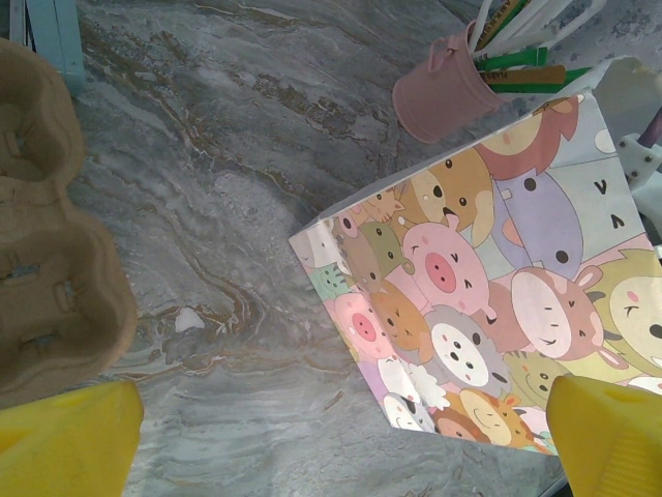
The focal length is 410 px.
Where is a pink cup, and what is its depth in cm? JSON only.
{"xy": [445, 93], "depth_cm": 44.6}
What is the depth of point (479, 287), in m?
0.23
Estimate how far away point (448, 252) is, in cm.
24.1
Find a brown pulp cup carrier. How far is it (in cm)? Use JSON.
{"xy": [67, 304], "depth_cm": 26.4}
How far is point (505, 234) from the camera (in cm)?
20.7
